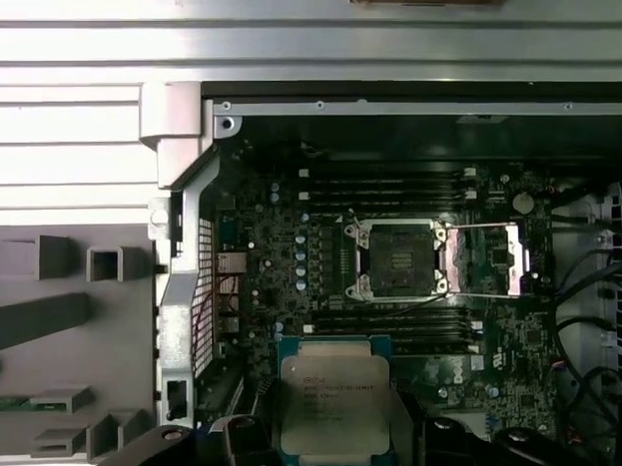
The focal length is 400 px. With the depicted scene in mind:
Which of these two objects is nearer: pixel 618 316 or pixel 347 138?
pixel 347 138

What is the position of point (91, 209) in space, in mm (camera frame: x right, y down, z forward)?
(-209, -23, 375)

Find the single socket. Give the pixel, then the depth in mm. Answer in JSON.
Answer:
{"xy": [397, 258], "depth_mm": 359}

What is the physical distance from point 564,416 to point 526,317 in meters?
0.096

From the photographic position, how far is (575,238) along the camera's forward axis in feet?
1.247

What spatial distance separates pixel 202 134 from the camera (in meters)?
0.212

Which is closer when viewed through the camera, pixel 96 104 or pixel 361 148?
pixel 361 148

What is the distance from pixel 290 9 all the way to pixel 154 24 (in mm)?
133

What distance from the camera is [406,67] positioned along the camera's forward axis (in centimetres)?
38.9

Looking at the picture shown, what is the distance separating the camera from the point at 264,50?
0.386 meters

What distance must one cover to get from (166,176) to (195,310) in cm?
7.5

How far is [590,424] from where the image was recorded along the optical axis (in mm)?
354

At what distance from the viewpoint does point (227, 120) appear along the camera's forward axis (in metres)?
0.215

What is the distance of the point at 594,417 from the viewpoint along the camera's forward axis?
1.155ft

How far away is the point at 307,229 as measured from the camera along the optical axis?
35.9 centimetres

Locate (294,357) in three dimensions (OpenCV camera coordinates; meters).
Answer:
(-0.007, 0.049, 0.155)

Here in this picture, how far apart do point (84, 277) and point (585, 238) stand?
1.576ft

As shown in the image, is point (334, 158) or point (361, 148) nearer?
point (361, 148)
